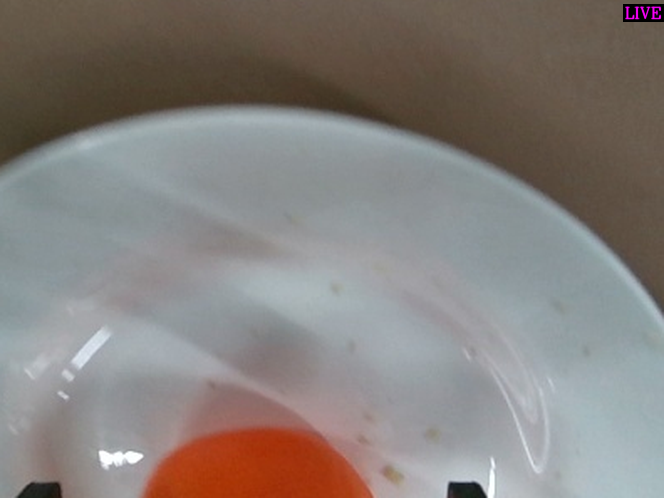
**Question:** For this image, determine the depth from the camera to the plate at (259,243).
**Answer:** Roughly 0.165 m.

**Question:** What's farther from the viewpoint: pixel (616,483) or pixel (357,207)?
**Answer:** Pixel (616,483) is the more distant one.

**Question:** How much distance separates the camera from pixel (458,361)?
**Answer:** About 0.183 m.

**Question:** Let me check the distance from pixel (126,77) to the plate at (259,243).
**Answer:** Around 0.052 m.

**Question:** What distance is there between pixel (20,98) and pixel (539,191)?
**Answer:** I get 0.133 m.

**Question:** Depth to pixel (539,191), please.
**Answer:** Somewhere near 0.168 m.

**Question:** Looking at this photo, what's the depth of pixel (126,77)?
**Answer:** Depth: 0.156 m.

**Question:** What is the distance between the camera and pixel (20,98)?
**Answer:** Close to 0.158 m.

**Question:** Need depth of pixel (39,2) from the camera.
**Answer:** It's 0.149 m away.

